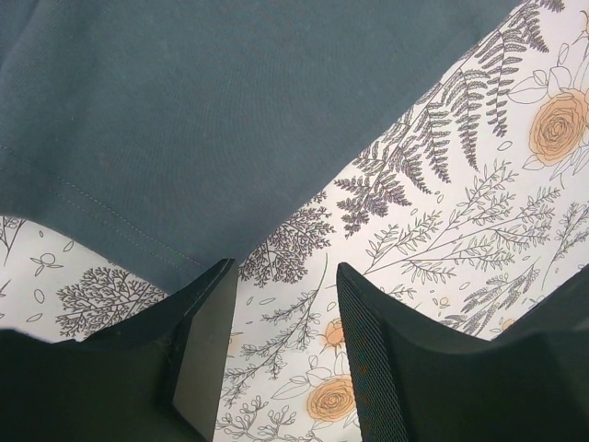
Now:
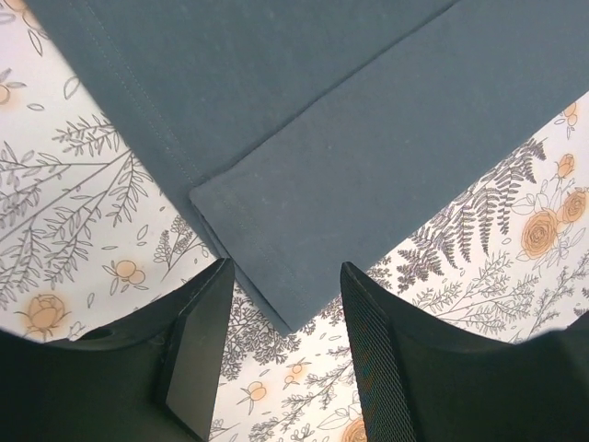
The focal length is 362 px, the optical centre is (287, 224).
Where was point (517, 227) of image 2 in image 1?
[521, 124]
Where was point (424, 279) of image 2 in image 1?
[382, 214]
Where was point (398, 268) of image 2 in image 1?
[339, 204]
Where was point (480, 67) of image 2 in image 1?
out of view
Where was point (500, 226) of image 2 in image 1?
[492, 126]
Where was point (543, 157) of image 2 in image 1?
[559, 7]
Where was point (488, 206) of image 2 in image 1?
[469, 99]
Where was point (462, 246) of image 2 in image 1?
[434, 162]
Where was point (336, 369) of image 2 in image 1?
[279, 336]
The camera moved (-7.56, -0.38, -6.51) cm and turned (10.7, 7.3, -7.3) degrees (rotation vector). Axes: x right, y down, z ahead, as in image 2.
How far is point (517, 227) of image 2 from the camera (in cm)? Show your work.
Match in image 1: (521, 124)
Lens distortion: small
Corrected for the turn = (521, 124) rotated by (-10.7, -7.3, 7.3) degrees = (461, 223)
Disparity in x = 461 - 517 = -56 px
Pixels from centre = 461 - 287 = 174 px
Depth = (focal length · move right - pixels from centre · move ahead) / disparity = (362 · (-7.56) - 174 · (-6.51)) / (-56) = (-2736.72 - (-1132.74)) / (-56) = -1603.98 / (-56) = 28.6 cm
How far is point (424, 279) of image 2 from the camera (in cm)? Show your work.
Match in image 1: (382, 214)
Lens distortion: small
Corrected for the turn = (382, 214) rotated by (-10.7, -7.3, 7.3) degrees = (331, 291)
Disparity in x = 331 - 424 = -93 px
Pixels from centre = 331 - 287 = 44 px
Depth = (focal length · move right - pixels from centre · move ahead) / disparity = (362 · (-7.56) - 44 · (-6.51)) / (-93) = (-2736.72 - (-286.44)) / (-93) = -2450.28 / (-93) = 26.3 cm
